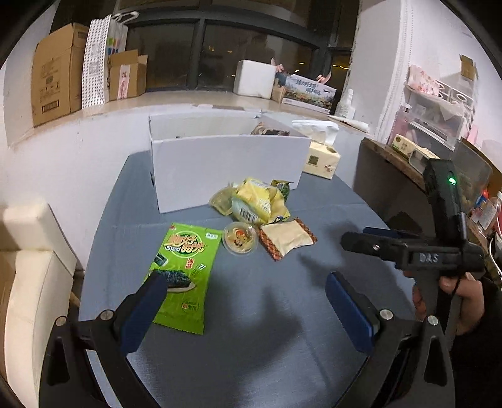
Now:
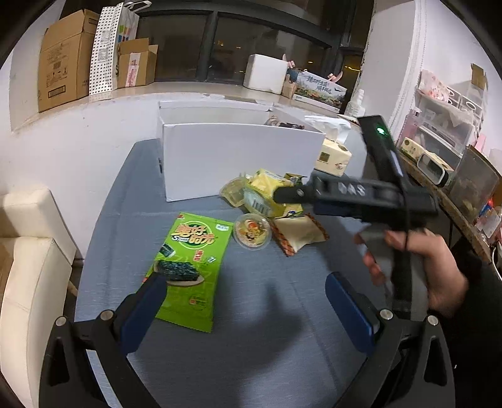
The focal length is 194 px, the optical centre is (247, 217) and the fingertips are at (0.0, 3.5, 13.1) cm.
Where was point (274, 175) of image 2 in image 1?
[260, 183]
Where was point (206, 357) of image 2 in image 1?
[199, 357]
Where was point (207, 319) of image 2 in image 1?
[199, 322]
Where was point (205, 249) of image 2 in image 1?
[195, 257]
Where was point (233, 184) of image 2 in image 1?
[222, 193]
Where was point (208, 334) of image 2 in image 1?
[200, 336]
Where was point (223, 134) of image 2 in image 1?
[208, 146]
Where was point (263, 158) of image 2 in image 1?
[250, 166]
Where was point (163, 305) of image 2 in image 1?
[161, 307]
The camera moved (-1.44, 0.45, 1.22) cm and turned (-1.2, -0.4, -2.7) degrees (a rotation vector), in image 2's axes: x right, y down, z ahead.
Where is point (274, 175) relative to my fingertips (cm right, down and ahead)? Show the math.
In image 1: (260, 183)
Lens distortion: small
With the camera's turn undone = (260, 183) rotated by (1.2, 0.4, 2.7) degrees = (263, 179)
Disparity in x = 263 - 274 = -11 px
Pixels from centre = 263 - 247 = 16 px
Depth = (focal length * move right - pixels from centre * move ahead) / disparity = (194 * (-1.44) - 16 * 1.22) / (-11) = (-279.36 - 19.52) / (-11) = -298.88 / (-11) = 27.2 cm
Right of the camera = (x - centre x) * depth / focal length = (274 - 247) * 27.2 / 194 = 3.8 cm
Down from the camera = (y - centre y) * depth / focal length = (175 - 217) * 27.2 / 194 = -5.9 cm
From the fingertips = (right, down, depth) - fingertips = (3.8, -5.9, 27.2) - (0.0, 3.5, 13.1) = (3.8, -9.4, 14.1) cm
Between the fingers? no
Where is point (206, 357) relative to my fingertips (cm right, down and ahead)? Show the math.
In image 1: (199, 357)
Lens distortion: too large to triangulate
Estimated depth: about 13.5 cm
Right of the camera: about -3.6 cm
Down from the camera: about 12.4 cm
From the fingertips = (right, down, depth) - fingertips = (-3.6, 12.4, 13.5) - (0.0, 3.5, 13.1) = (-3.6, 8.9, 0.4) cm
Between the fingers? no
